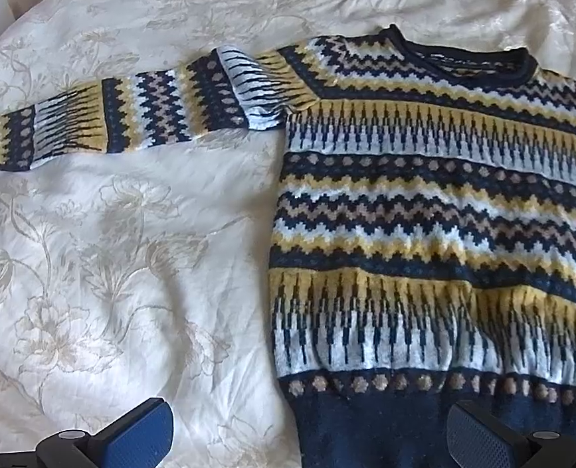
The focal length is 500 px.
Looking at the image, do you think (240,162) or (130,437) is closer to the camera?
(130,437)

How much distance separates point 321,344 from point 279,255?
85mm

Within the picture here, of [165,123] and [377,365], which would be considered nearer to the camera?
[377,365]

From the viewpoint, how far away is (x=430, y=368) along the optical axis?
1.120 ft

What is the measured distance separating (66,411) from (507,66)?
62.3 cm

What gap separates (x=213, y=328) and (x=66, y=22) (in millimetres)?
535

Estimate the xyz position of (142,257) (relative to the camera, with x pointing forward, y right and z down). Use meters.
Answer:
(0.400, -0.122, 0.018)

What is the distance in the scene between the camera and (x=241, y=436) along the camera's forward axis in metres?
0.34

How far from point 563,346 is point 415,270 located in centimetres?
14.0

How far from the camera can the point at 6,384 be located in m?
0.34

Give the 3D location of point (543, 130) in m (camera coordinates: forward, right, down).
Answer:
(0.505, 0.289, -0.127)

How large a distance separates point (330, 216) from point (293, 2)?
0.40m

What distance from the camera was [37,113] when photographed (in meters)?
0.51

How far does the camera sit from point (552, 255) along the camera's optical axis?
39.8cm

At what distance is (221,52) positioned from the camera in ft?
1.77

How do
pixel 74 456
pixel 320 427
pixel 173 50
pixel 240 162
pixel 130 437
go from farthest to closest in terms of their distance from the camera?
pixel 173 50 > pixel 240 162 > pixel 320 427 > pixel 130 437 > pixel 74 456

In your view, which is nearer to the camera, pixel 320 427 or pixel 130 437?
pixel 130 437

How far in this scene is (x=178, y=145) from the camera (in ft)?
1.60

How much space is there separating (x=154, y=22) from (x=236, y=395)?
52.3cm

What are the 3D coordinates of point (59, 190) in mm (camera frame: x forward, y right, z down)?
(439, -220, -46)

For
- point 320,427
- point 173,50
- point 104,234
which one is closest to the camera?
point 320,427

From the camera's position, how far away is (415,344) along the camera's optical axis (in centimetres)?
34.9

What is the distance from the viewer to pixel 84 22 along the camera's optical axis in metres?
0.62
